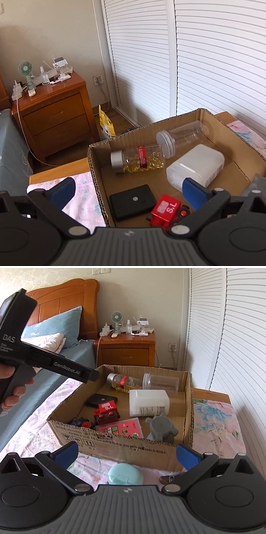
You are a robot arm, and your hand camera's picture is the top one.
Question: Could you estimate how far the capsule bottle at pixel (139,159) is from the camera? No need to be exact.
Answer: 287mm

Question: I want to know how far the red toy train at pixel (167,211) is from the camera. No need to be exact.
Answer: 212mm

Question: Between the red toy train at pixel (167,211) and the wooden nightstand at pixel (56,114), how far is it? No need to be exact.
Answer: 928mm

Question: Can you measure the capsule bottle at pixel (139,159) to the white container at pixel (196,166)? No need to be exact.
Answer: 94mm

Question: For the white container at pixel (196,166) and the wooden nightstand at pixel (56,114), whose distance to the camera is larger?
Answer: the wooden nightstand

Question: Can you measure the surface at (128,149) to the surface at (109,142)? No need to be exact.
Answer: 36mm

Question: Tell me the distance from the viewpoint to the surface at (226,175). No need to be exact.
Answer: 275mm

Question: Can you tell how far the surface at (50,165) is from the camera? No need to be exact.
Answer: 1081mm

